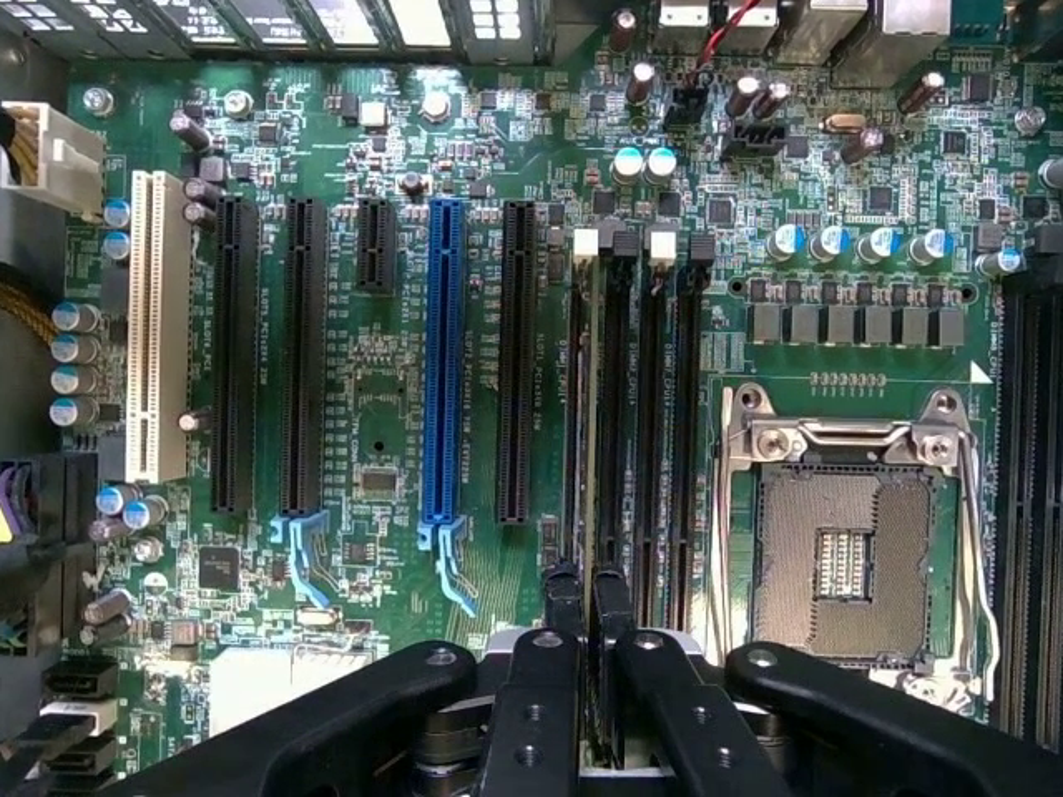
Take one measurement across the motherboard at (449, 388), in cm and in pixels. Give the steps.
Real span ≈ 27.5 cm
Opposite edges: (52, 414), (1000, 352)
Apparent span = √((1000 − 52)² + (414 − 352)²) = 950 px
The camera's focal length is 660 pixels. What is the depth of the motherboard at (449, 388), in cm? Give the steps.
Distance from the camera = focal length × real span ÷ apparent span = 660 × 27.5 ÷ 950 = 19.1 cm
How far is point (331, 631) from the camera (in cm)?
19.4
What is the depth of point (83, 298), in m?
0.194
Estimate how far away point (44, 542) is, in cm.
17.4
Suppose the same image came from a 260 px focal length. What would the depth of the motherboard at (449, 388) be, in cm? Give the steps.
Distance from the camera = focal length × real span ÷ apparent span = 260 × 27.5 ÷ 950 = 7.5 cm
